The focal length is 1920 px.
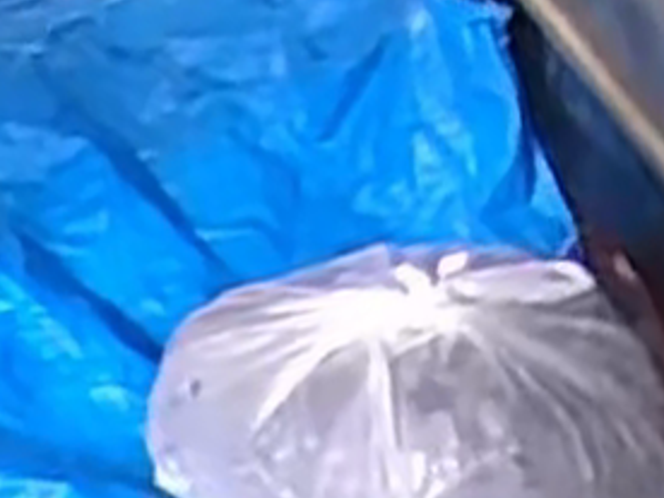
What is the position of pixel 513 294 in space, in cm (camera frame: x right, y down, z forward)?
(9.9, 2.5, 106.2)

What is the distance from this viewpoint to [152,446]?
107.0cm

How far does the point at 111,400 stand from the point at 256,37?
338mm

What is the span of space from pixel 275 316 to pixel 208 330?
0.041m

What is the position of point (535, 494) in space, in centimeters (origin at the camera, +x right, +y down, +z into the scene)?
(10.1, 12.2, 97.2)

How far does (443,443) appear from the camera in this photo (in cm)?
96.2

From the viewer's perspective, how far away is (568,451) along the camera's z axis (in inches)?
38.65

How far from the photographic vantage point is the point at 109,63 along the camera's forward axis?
137.1 centimetres

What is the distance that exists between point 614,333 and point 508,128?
188 millimetres

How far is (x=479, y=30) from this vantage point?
1233 mm

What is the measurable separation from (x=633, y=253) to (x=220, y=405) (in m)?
0.357

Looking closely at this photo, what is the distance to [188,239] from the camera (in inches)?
48.53

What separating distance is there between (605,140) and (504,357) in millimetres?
264

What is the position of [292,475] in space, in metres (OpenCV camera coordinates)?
(-0.021, 0.116, 0.987)

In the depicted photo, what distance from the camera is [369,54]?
1.291 m

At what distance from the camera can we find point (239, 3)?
134.6 centimetres

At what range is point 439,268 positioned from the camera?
109.0cm

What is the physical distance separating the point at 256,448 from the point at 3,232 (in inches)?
11.85
